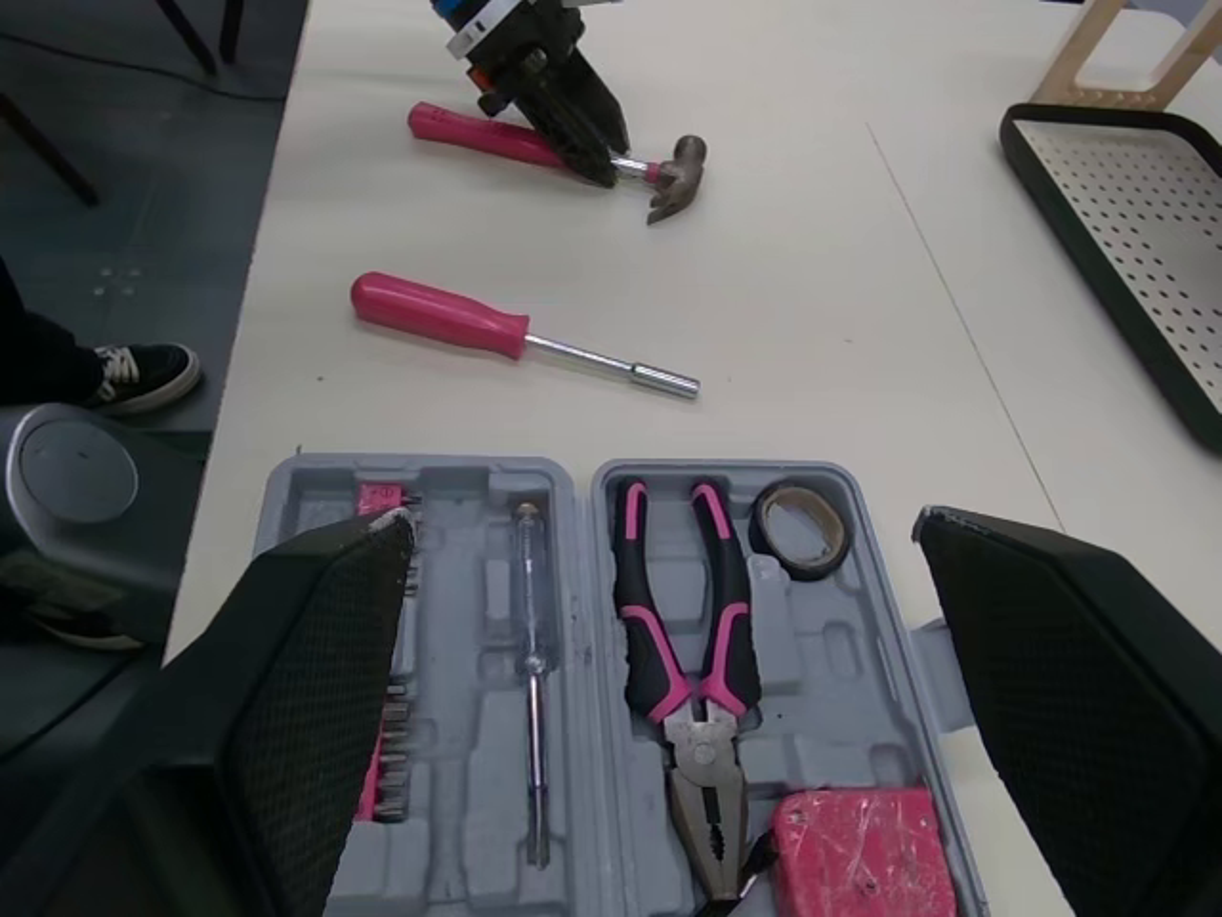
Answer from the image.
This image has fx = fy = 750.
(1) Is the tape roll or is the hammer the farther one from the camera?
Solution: hammer
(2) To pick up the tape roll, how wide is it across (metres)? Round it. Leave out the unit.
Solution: 0.04
